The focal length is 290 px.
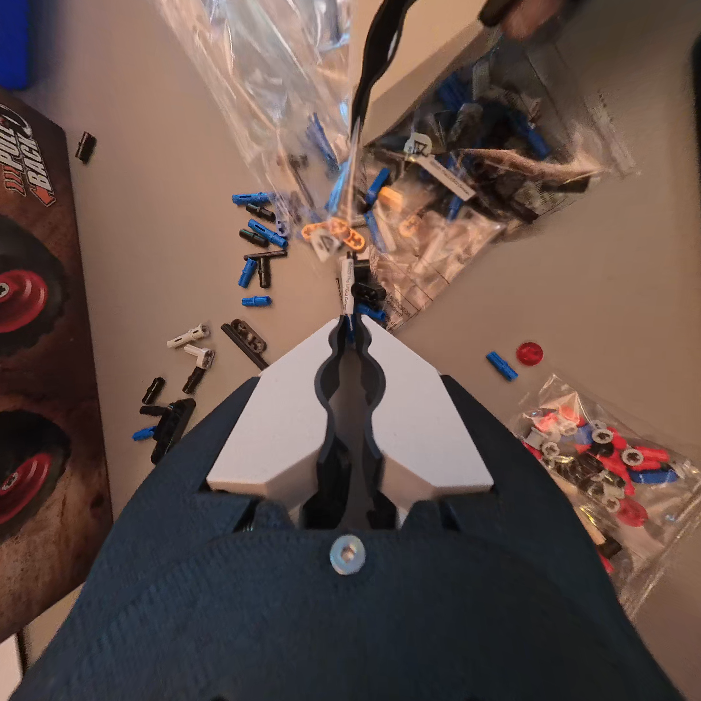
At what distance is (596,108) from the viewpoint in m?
0.14

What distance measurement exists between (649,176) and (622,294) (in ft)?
0.18

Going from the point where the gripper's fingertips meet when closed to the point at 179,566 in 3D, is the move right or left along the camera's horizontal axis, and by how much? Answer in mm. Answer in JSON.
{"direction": "left", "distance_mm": 28}

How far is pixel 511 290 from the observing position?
143 millimetres

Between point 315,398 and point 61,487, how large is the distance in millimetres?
162

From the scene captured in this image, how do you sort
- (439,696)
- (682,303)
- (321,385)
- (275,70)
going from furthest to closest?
(275,70) > (682,303) > (321,385) > (439,696)

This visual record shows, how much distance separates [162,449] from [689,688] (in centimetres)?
27.2

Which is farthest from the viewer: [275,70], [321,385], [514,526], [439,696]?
[275,70]

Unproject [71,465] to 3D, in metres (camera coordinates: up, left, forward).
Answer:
(-0.061, 0.148, 0.156)

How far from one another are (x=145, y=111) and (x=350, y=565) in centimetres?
24.7

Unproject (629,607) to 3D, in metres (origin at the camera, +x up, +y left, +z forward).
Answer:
(-0.117, -0.127, 0.134)

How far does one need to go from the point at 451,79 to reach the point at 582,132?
2.64 inches

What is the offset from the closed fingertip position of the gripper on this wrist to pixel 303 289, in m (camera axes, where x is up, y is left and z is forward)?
(0.017, 0.025, 0.007)

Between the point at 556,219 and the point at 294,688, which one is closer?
the point at 294,688

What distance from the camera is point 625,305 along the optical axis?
5.33 inches

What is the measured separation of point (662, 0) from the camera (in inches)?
5.28

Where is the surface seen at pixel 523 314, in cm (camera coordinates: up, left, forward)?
(1.8, -8.4, 14.2)

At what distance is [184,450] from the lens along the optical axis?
0.233 ft

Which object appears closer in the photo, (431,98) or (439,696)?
(439,696)

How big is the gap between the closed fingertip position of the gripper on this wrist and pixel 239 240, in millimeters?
78

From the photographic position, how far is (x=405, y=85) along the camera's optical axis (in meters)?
0.12

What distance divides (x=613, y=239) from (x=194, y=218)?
0.707 feet

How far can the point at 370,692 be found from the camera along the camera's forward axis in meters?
0.04

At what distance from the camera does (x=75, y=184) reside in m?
0.18

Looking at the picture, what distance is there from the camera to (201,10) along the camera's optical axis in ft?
0.55

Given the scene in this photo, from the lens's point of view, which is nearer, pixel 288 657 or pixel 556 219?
pixel 288 657

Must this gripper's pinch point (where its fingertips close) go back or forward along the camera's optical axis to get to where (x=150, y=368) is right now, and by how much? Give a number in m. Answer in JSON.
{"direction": "forward", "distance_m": 0.020}
